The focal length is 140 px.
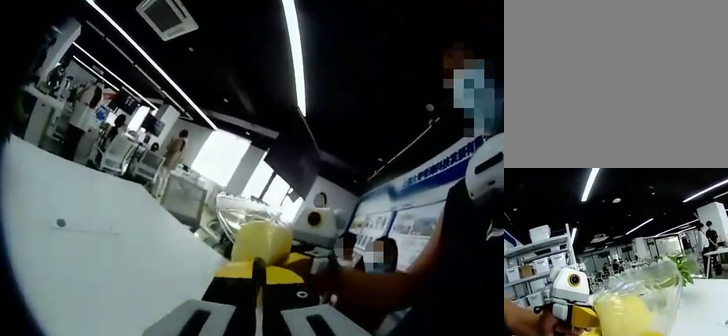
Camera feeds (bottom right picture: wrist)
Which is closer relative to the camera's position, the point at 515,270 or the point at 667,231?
the point at 515,270

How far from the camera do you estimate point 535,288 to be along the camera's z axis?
116.16 inches

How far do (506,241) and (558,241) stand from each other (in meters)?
1.453

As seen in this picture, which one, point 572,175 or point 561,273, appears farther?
point 572,175

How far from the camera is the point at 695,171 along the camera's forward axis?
2.352 meters

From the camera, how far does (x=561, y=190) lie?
2508 mm

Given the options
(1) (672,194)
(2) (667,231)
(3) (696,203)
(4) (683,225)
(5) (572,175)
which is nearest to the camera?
(5) (572,175)

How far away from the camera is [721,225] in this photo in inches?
153.18

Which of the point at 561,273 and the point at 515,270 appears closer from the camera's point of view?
the point at 561,273

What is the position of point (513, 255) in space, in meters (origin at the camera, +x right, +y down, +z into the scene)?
(-2.091, -0.010, 2.214)

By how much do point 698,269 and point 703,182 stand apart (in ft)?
9.438

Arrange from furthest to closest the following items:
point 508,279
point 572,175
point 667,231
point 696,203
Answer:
1. point 667,231
2. point 696,203
3. point 572,175
4. point 508,279

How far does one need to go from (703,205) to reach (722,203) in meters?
0.967

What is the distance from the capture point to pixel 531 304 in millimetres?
1876

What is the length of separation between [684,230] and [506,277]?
6.415 meters

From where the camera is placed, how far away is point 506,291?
175.8 cm

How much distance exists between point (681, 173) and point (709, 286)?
2.800 m

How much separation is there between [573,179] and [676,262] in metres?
2.431

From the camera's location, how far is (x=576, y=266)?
7.244 feet

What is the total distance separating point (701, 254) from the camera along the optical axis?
3.101 m

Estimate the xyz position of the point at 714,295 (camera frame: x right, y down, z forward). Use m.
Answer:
(0.619, 0.249, 0.658)

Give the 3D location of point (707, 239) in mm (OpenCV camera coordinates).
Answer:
(2479, -426, 3094)

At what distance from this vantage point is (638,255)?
5.676 metres
